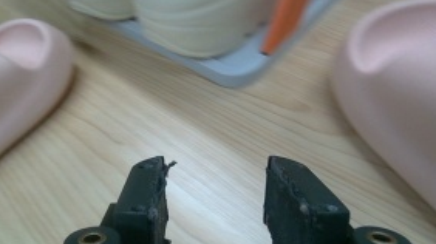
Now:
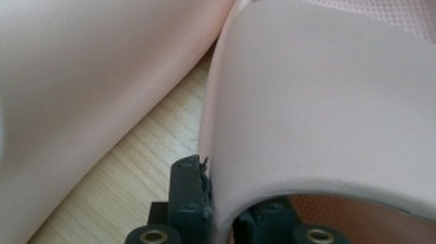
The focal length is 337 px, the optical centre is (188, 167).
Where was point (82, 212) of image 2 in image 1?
out of view
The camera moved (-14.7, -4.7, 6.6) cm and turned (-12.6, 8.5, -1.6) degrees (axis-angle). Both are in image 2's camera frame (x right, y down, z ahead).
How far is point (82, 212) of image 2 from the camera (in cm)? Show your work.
In image 1: out of view, so can't triangulate
Depth by eye ≈ 14.5 cm
